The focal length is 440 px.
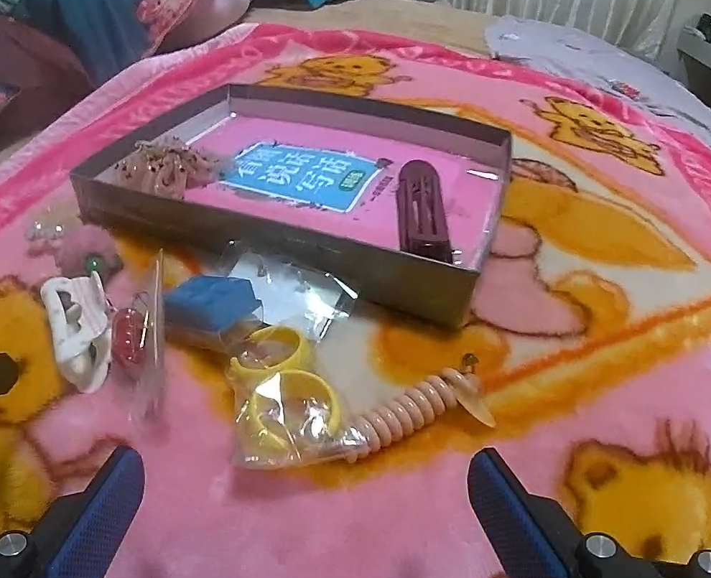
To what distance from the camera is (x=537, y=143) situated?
1.460 feet

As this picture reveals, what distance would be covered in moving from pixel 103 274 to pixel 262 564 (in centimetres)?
19.1

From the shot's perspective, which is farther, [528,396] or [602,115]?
[602,115]

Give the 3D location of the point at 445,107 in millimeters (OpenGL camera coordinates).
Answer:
(112, 220, -494)

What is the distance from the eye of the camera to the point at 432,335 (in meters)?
0.232

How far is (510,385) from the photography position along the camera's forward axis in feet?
0.688

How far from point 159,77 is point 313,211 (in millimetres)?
441

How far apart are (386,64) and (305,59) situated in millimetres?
125

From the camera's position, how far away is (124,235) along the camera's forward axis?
0.282 meters

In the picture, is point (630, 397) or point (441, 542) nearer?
point (441, 542)

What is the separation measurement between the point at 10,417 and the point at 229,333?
0.410ft

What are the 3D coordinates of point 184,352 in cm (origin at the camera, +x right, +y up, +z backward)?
(-8.4, -3.0, -20.4)

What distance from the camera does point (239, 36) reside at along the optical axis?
67.8 cm

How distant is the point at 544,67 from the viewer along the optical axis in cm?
69.1

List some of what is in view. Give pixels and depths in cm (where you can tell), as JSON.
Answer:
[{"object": "dark red hair clip", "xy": [424, 209], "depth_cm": 29.5}, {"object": "coiled peach hair tie", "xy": [407, 413]}, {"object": "bag", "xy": [287, 401], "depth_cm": 16.8}, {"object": "shallow grey box", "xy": [238, 236], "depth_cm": 25.0}]

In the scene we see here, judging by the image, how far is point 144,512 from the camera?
144 mm

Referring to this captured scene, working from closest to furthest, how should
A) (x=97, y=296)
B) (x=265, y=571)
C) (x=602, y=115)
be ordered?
(x=265, y=571) < (x=97, y=296) < (x=602, y=115)

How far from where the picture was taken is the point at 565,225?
12.86 inches
